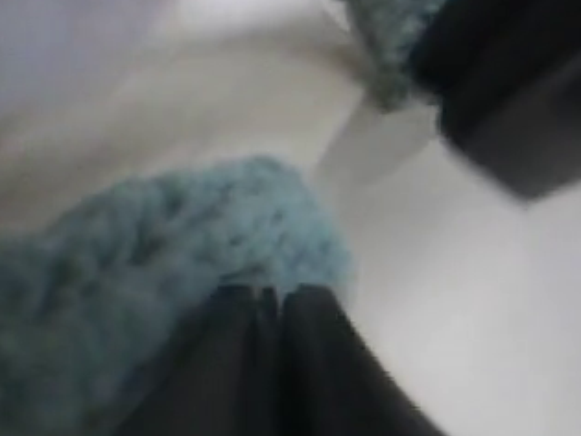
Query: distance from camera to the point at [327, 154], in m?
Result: Roughly 0.168 m from the viewpoint.
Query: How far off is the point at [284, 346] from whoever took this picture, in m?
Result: The depth is 0.100 m.
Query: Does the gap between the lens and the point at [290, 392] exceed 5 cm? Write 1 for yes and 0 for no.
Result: 1
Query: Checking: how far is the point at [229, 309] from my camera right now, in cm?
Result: Maybe 10.7 cm.
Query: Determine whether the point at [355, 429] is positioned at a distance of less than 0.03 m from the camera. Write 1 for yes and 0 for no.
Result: 0
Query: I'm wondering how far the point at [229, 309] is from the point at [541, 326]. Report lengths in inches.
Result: They're about 3.4 in apart.
